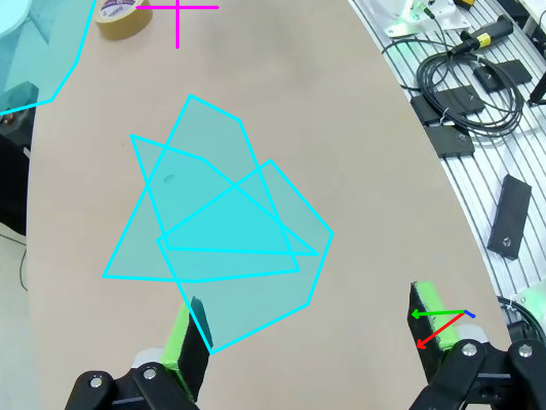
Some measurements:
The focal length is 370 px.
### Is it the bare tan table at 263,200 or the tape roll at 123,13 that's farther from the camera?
The tape roll

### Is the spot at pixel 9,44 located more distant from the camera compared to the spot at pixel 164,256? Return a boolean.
True

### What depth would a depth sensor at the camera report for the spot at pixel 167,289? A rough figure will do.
43 centimetres

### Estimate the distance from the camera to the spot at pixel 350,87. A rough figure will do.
52 centimetres

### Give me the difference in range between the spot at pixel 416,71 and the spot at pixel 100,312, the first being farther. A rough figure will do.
28 centimetres

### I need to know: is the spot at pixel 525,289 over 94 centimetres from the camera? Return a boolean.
False

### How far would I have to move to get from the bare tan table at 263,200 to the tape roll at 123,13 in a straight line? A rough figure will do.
45 centimetres

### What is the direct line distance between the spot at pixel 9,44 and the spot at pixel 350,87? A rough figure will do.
278 centimetres

